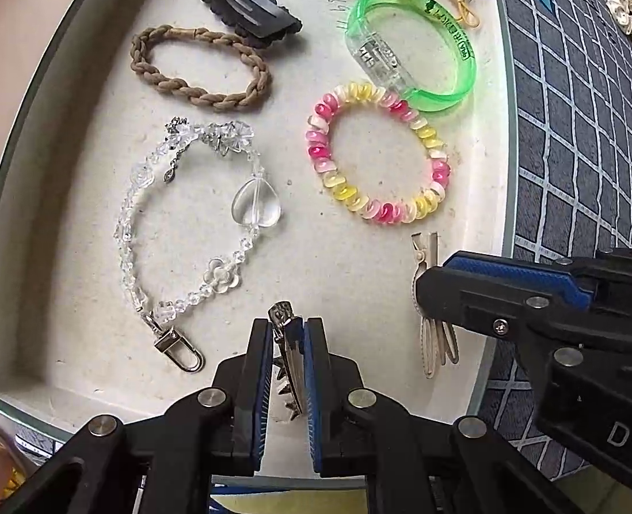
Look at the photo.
1. Out of the point at (x=277, y=403) and the point at (x=172, y=480), which one is the farther away?
The point at (x=277, y=403)
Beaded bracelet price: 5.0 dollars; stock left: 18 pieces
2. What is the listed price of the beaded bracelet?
The beaded bracelet is listed at 5.0 dollars.
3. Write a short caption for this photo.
A robot gripper reaches into a pale tray of bracelets and hair accessories.
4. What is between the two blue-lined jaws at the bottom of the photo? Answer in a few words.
a metal clip with teeth
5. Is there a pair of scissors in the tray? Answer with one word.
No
